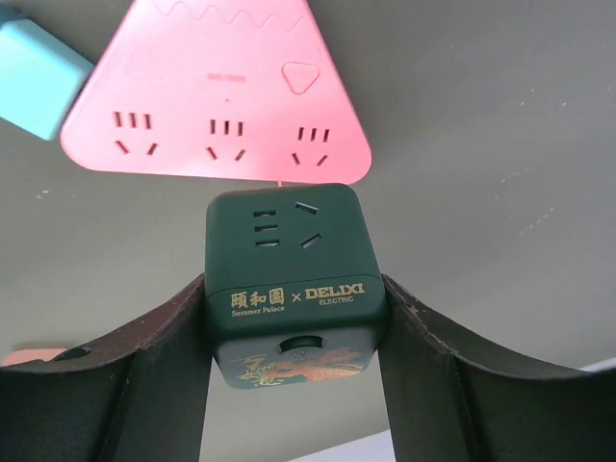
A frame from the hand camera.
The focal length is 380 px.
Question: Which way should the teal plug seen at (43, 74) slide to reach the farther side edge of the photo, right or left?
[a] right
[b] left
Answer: a

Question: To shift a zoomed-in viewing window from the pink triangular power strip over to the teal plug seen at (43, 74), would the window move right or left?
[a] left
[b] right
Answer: a

